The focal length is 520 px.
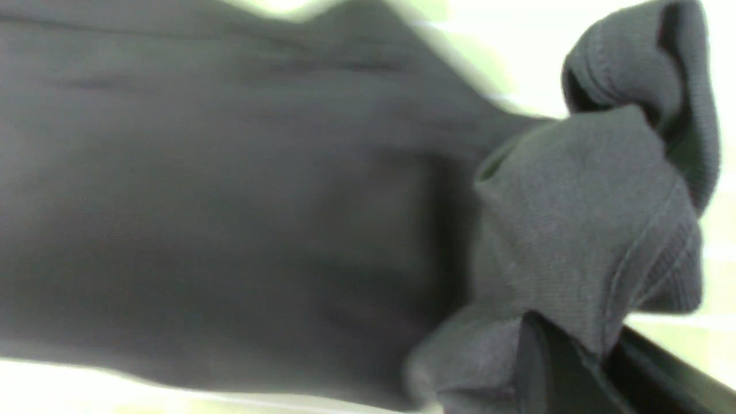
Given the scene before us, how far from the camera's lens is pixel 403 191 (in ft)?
0.970

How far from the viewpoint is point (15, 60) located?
32.0 centimetres

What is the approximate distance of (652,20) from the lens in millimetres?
114

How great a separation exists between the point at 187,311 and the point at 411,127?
0.170m

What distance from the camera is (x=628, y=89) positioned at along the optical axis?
0.118 meters

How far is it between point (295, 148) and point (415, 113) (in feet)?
0.240

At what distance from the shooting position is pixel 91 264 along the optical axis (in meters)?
0.310

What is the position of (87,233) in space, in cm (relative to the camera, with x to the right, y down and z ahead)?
(-17.2, 1.0, 30.9)

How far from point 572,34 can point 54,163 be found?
0.315 metres

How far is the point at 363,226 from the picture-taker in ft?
0.968

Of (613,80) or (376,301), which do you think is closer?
(613,80)

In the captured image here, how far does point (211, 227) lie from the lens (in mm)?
304

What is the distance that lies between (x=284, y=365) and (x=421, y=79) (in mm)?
186

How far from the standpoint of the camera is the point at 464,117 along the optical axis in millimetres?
303

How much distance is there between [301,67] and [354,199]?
0.088 meters

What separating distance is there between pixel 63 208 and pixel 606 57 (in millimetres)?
310

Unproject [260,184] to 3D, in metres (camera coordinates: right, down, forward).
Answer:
(-0.069, -0.019, 0.305)

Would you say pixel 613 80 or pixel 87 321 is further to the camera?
pixel 87 321

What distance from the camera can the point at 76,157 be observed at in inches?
12.47

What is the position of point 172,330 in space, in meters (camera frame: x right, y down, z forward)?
(-0.122, 0.067, 0.309)
